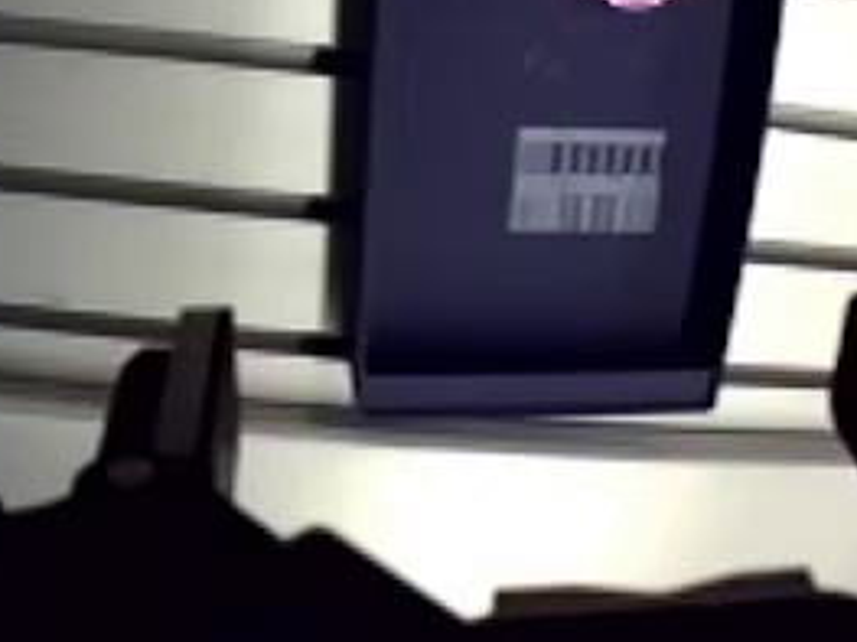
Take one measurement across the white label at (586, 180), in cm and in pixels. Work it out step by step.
True size ≈ 3.4 cm
Endpoints: (586, 131), (586, 233)
Apparent size = 233 − 131 = 102 px
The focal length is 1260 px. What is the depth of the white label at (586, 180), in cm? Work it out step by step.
Distance from the camera = focal length × true size / apparent size = 1260 × 3.4 / 102 = 42.0 cm
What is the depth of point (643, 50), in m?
0.389
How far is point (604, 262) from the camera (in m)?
0.415
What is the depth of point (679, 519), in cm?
45.8
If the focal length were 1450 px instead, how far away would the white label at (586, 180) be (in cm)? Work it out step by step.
Distance from the camera = focal length × true size / apparent size = 1450 × 3.4 / 102 = 48.3 cm
